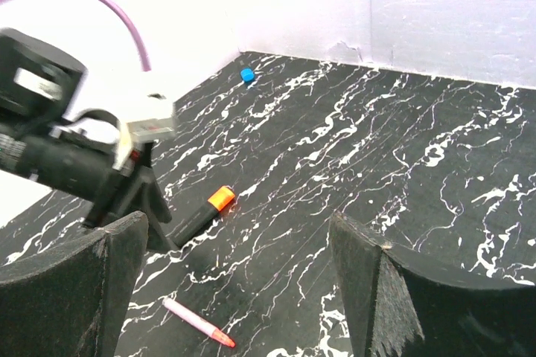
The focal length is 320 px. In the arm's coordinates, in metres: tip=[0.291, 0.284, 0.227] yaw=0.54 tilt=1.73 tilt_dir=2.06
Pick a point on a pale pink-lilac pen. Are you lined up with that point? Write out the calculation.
Pale pink-lilac pen: at (179, 310)
Spot straight below the gripper: below the image
Gap right in the image ≈ -0.138 m
Gap up in the image ≈ 0.077 m
Image right, in the arm's axes = (cos(yaw), sin(yaw)) = (cos(0.54), sin(0.54)) = (0.858, 0.514)
Image up, in the arm's axes = (-sin(yaw), cos(yaw)) = (-0.514, 0.858)
Move = gap right × image right + gap up × image up = -0.138 × (0.858, 0.514) + 0.077 × (-0.514, 0.858) = (-0.158, -0.005) m
Target = tip + move = (0.291, 0.284) + (-0.158, -0.005) = (0.133, 0.279) m
Distance to move = √((-0.158)² + (-0.005)²) = 0.158 m
Lined up (within 0.02 m)? 0.158 ≥ 0.02, so no
